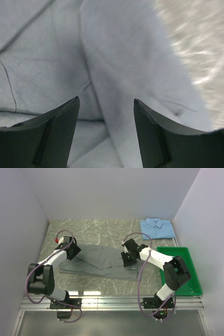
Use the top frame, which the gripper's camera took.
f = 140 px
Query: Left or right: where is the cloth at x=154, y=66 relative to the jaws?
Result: Right.
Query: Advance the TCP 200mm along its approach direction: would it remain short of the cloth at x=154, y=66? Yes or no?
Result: No.
